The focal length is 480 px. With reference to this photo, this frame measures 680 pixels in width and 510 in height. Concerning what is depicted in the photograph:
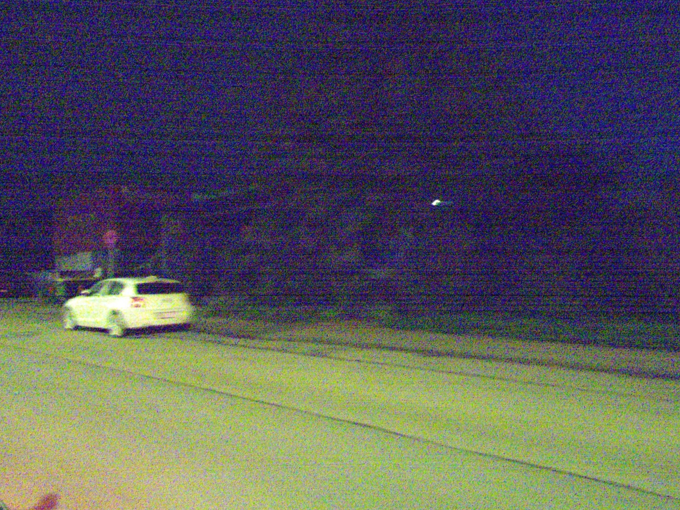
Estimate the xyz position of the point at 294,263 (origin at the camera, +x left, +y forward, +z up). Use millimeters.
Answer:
(1401, 15214, -248)

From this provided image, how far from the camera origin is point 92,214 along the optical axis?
114 feet

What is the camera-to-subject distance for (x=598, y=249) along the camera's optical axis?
1438 centimetres

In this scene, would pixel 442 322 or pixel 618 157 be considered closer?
pixel 442 322

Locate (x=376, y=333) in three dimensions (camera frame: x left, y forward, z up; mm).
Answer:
(-845, 11000, -1751)

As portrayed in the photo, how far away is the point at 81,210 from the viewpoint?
35.8 m

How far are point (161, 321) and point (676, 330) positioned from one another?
10.7 m

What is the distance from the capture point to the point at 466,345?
349 inches

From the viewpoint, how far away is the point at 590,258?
564 inches

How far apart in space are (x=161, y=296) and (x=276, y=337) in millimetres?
3166

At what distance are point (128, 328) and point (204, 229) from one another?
64.2ft

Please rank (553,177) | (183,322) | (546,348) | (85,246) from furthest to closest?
(85,246) > (553,177) > (183,322) > (546,348)

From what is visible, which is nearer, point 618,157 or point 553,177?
point 553,177

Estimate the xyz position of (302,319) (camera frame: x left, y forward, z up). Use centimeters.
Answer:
(100, 1313, -169)

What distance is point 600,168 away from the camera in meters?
20.8

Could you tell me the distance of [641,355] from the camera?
23.7 feet

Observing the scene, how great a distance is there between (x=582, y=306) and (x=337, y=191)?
586cm

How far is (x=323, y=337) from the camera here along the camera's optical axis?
10.6 meters

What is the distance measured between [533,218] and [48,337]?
15.2 meters

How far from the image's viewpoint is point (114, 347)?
10.5 metres

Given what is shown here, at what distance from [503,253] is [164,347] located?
12316 mm

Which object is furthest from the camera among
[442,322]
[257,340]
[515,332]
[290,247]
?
[290,247]

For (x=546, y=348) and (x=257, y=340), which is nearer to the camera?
(x=546, y=348)
